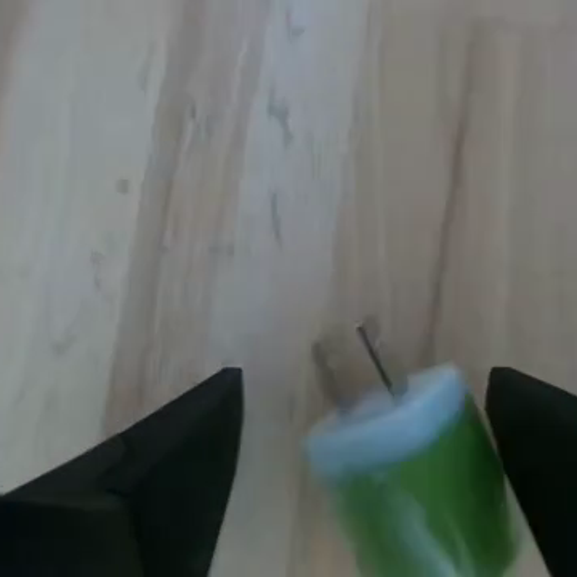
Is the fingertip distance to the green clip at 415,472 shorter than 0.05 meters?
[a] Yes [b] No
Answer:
[a]
